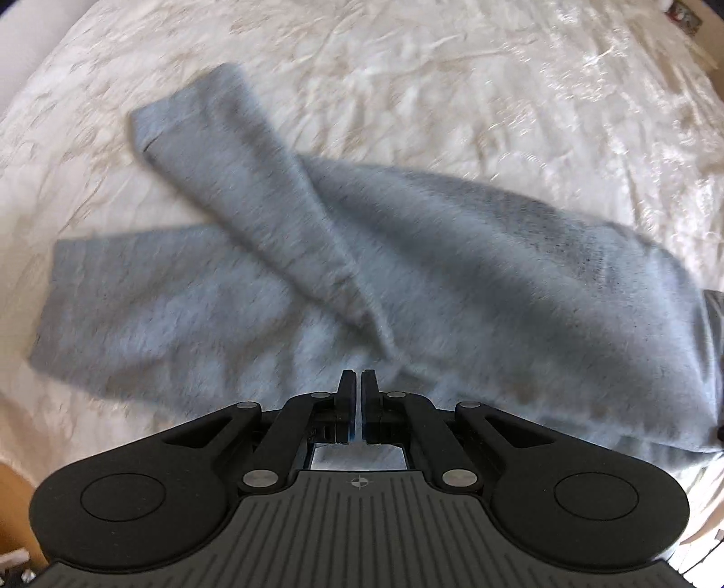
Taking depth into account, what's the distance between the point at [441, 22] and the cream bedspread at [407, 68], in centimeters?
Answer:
12.8 centimeters.
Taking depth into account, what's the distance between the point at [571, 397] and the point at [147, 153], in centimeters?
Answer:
42.9 centimeters.
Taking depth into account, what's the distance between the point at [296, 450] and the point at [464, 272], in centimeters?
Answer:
19.0 centimeters.
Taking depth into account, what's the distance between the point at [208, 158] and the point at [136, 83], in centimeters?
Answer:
20.6 centimeters.
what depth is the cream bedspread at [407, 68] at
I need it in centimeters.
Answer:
28.2 centimeters.
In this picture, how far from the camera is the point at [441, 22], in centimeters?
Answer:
30.8 centimeters.
